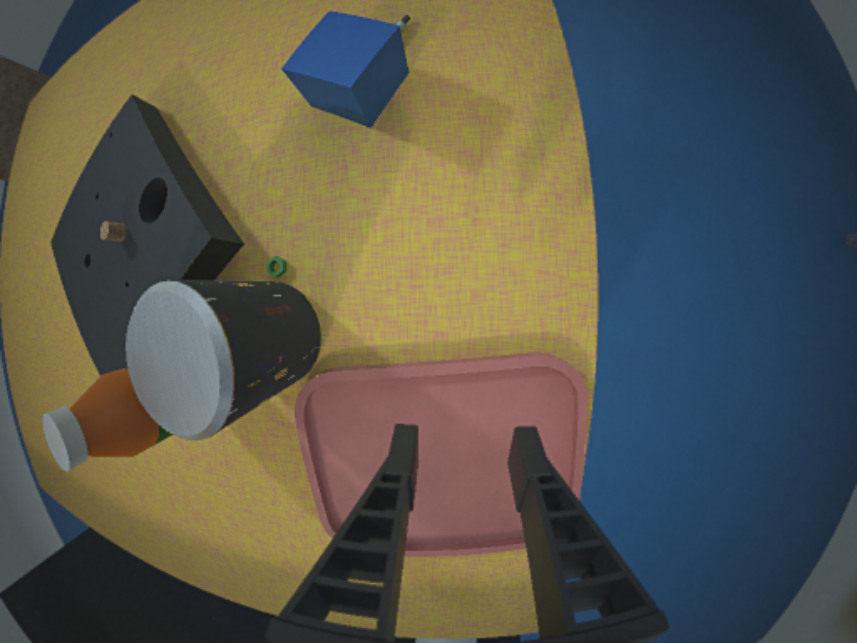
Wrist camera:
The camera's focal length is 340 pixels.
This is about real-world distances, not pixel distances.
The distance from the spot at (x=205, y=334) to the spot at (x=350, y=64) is 16 cm.
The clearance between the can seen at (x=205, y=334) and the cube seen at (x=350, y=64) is 12 cm.
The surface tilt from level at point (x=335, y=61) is 0°.
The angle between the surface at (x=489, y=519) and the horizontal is 0°.
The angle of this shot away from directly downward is 7°.
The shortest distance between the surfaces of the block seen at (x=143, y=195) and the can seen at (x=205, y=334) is 3 cm.
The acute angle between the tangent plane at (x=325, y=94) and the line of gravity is 0°.
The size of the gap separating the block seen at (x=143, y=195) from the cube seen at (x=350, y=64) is 11 cm.
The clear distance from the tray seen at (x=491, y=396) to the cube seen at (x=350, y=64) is 16 cm.
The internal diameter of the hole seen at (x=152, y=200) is 4 cm.
